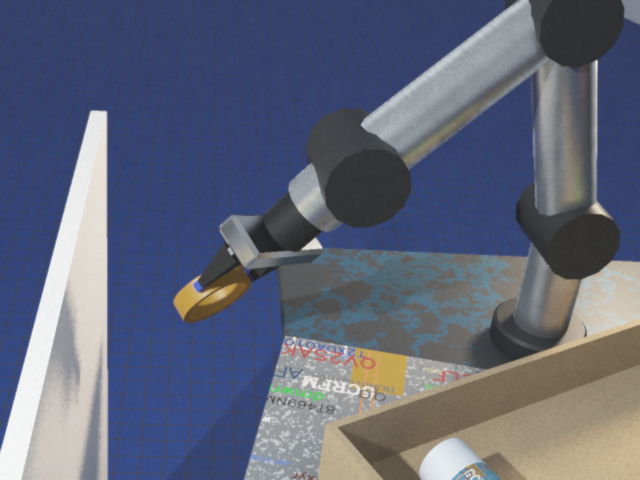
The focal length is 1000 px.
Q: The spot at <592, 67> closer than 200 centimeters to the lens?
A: Yes.
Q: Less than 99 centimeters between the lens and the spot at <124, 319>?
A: No.
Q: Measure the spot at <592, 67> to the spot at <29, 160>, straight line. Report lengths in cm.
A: 229 centimeters.
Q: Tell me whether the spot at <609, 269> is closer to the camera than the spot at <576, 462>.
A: No.
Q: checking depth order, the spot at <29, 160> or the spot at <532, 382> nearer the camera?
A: The spot at <532, 382>.
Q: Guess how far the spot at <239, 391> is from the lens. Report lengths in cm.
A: 223 centimeters.
